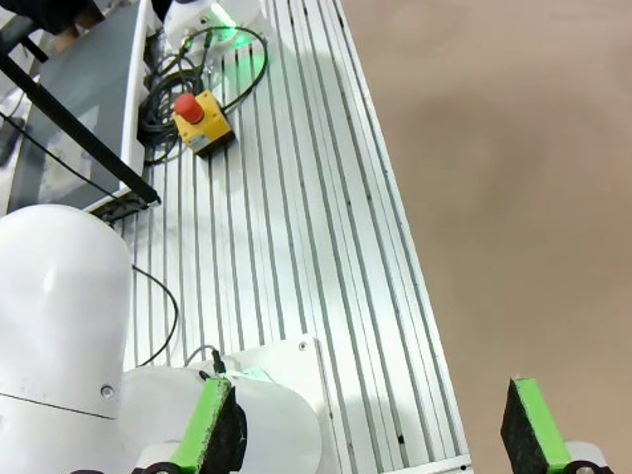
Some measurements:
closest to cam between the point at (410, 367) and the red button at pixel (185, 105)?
Looking at the point at (410, 367) and the red button at pixel (185, 105), the camera sits closer to the point at (410, 367).

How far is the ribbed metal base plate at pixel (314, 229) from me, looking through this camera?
Looking through the camera, the ribbed metal base plate at pixel (314, 229) is about 656 millimeters away.

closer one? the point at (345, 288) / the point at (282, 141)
Checking the point at (345, 288) against the point at (282, 141), the one with less depth is the point at (345, 288).

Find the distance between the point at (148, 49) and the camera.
From the lens, the point at (148, 49) is about 985 millimeters away.

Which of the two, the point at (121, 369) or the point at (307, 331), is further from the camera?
Between the point at (121, 369) and the point at (307, 331), the one lying at greater depth is the point at (307, 331).

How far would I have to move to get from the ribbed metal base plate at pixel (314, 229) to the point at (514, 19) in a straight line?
The vector from the ribbed metal base plate at pixel (314, 229) to the point at (514, 19) has a length of 383 millimeters.

